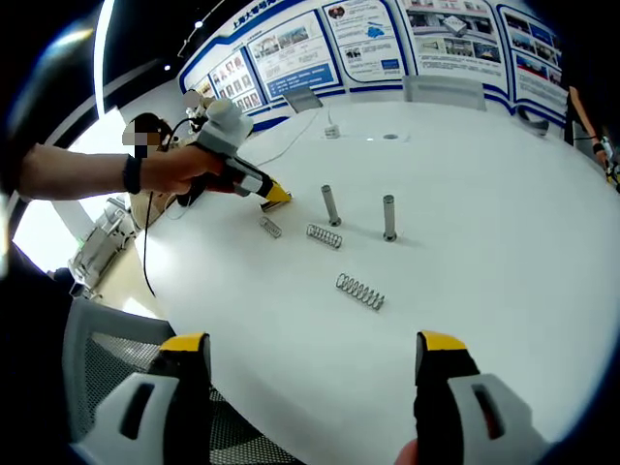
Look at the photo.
Input: How far are the surface at (172, 100) and the surface at (388, 373) from each other?
Output: 517.9 cm
Input: How far are the surface at (404, 224) and the surface at (416, 140) from each other?
Output: 30.4 cm
Input: How far are the surface at (374, 111) and the surface at (336, 181) from each other?
Output: 57.1 cm
Input: Is the surface at (374, 111) nearer to the camera than the surface at (404, 224), or the other way round?
Output: The surface at (404, 224)
Input: does the surface at (416, 140) sit closer to the lens than the surface at (186, 211) does
Output: Yes
